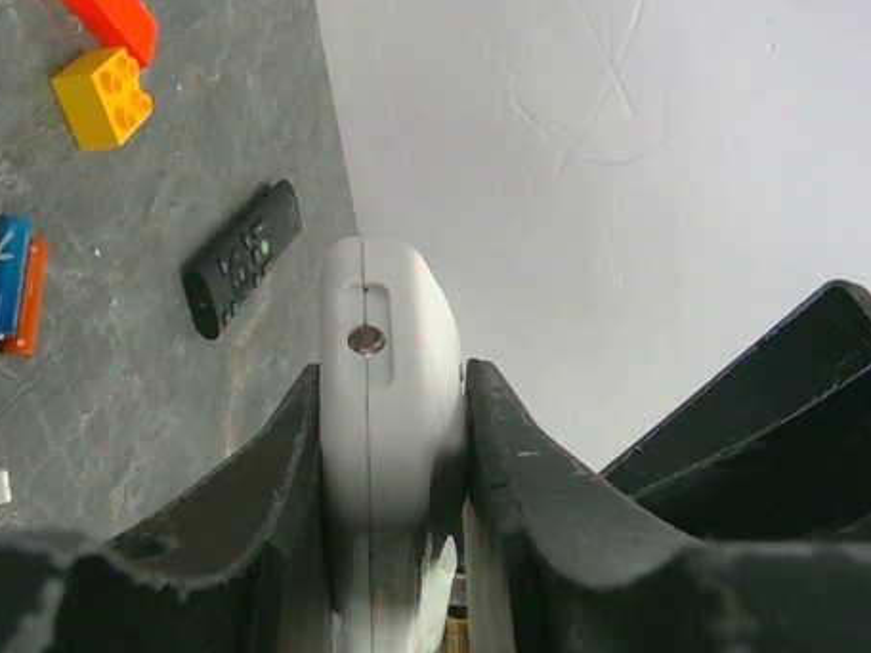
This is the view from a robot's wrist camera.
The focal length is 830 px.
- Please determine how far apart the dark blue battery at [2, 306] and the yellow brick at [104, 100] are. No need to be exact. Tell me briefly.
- approx 4 in
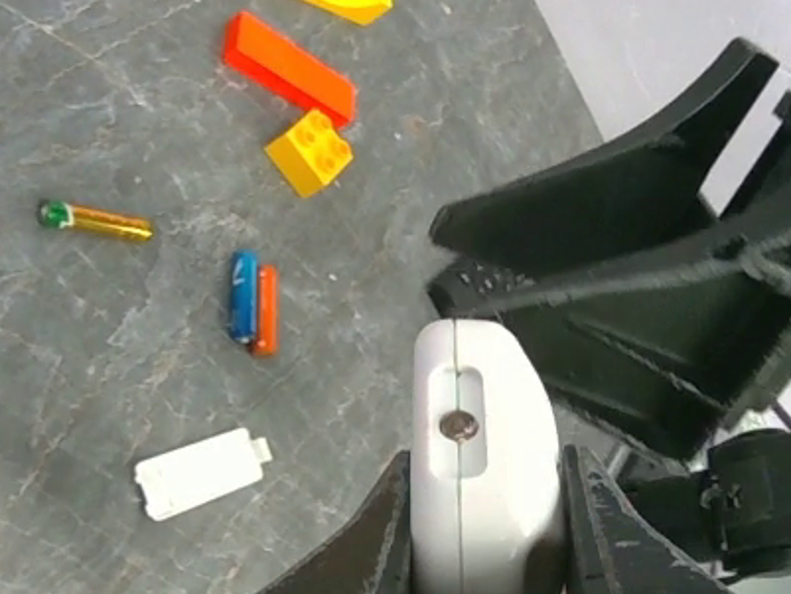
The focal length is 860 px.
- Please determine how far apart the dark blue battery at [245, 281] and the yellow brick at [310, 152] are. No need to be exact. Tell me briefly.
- approx 3 in
